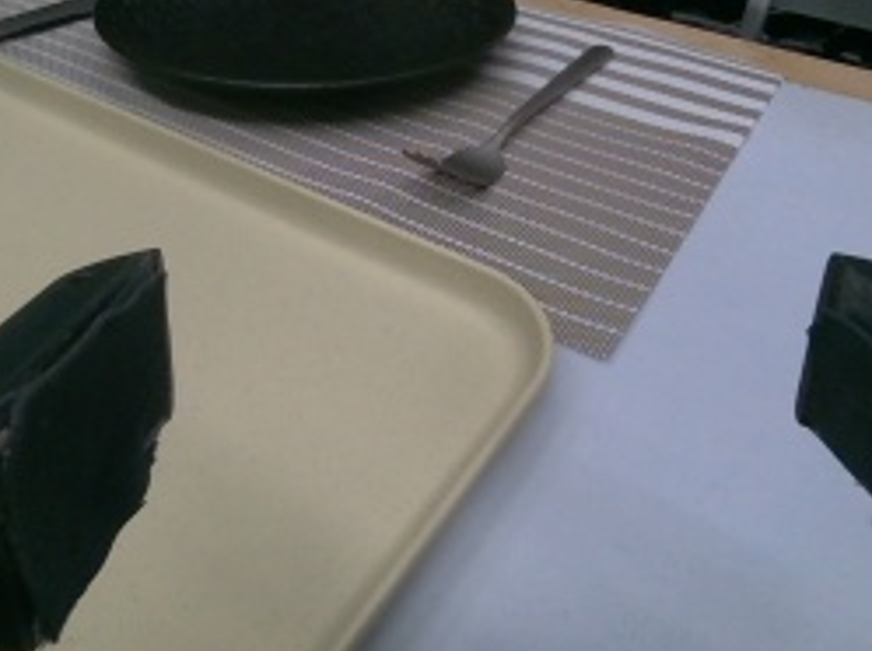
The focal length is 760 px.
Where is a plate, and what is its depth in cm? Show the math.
Location: (288, 15)
Endpoints: (96, 14), (513, 14)
Span in pixels = 513 − 96 = 417 px
Real span ≈ 20.3 cm
Distance from the camera = focal length × real span ÷ span in pixels = 760 × 20.3 ÷ 417 = 37.0 cm
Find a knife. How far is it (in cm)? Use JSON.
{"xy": [68, 12], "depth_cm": 41.5}
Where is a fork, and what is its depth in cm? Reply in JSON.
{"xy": [474, 166], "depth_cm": 29.9}
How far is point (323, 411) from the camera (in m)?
0.200
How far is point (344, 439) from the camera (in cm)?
19.4
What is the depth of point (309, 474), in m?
0.185
